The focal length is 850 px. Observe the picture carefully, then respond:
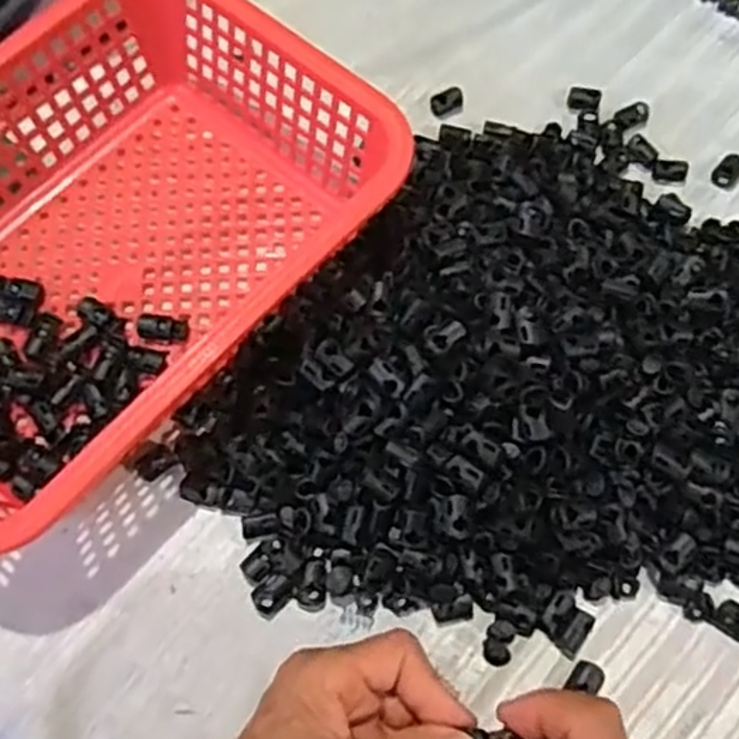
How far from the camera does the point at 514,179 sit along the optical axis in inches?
18.55

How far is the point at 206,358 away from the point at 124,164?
0.499 ft

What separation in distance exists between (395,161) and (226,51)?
0.464 feet

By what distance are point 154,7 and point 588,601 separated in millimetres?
402

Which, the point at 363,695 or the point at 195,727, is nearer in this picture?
the point at 363,695

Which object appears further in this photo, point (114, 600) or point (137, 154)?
point (137, 154)

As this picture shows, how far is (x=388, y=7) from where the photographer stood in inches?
22.76

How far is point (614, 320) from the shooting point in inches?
16.70

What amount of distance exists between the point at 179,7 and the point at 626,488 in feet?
1.19

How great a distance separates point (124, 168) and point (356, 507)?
262 millimetres

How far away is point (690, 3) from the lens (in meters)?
0.56

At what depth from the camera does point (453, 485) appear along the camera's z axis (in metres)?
0.41

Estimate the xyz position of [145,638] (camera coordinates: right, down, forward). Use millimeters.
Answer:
(-108, 129, 412)

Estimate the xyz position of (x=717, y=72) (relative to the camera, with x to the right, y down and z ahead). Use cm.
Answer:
(21.9, -18.7, 53.6)

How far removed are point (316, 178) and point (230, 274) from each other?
76 mm

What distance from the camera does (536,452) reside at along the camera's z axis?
0.40 m

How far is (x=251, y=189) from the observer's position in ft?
1.69

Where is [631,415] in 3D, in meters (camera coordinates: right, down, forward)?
(0.122, 0.021, 0.399)

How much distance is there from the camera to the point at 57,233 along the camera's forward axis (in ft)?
1.66

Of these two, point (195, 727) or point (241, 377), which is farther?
point (241, 377)

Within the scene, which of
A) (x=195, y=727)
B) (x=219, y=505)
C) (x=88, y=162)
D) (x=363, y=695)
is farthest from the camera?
(x=88, y=162)

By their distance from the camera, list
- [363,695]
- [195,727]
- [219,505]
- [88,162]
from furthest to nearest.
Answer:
[88,162], [219,505], [195,727], [363,695]

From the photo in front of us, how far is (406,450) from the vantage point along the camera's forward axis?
0.40 metres
